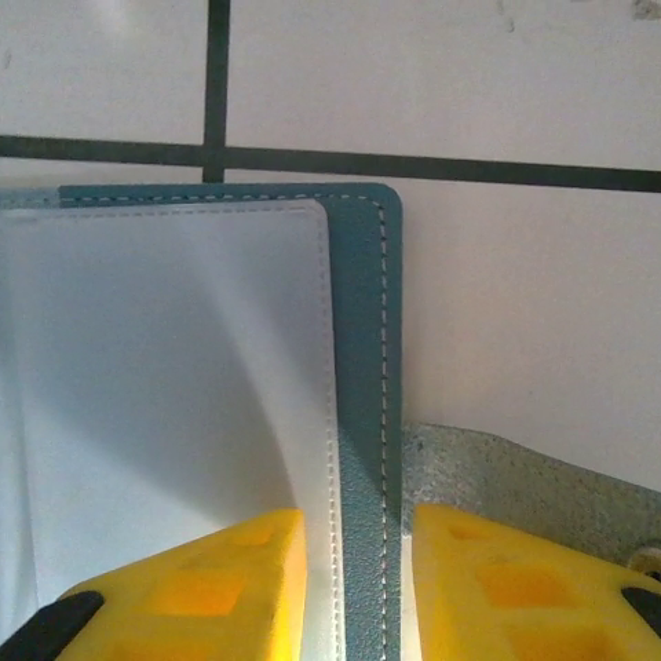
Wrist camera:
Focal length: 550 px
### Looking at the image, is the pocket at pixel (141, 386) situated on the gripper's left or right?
left

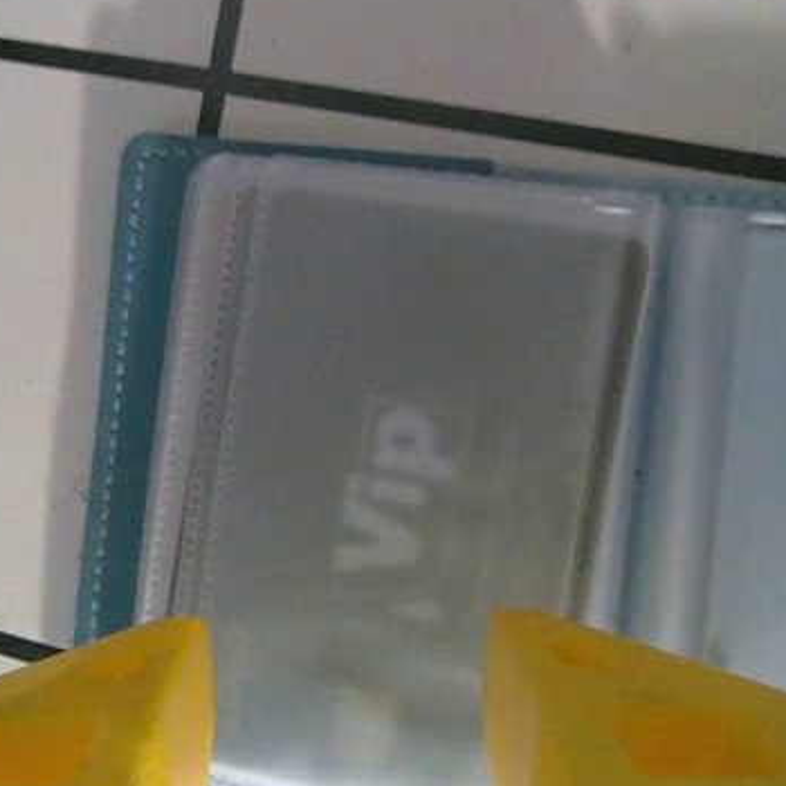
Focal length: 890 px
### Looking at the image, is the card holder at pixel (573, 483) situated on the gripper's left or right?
right

